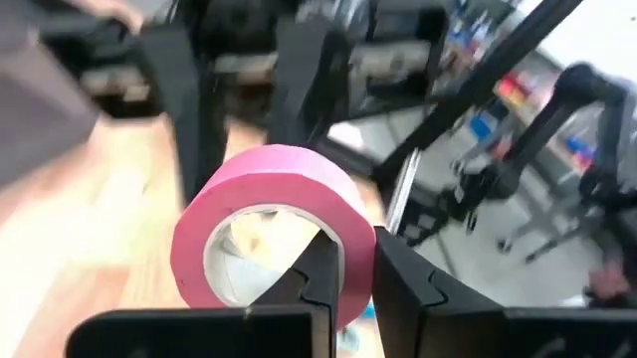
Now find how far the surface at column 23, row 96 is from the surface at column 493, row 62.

They're about 59.4 cm apart.

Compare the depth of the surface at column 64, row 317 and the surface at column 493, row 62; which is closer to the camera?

The surface at column 64, row 317, it seems.

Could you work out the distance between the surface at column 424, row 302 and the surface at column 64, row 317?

That's roughly 27.3 cm.

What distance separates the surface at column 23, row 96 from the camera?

Roughly 31.7 cm.

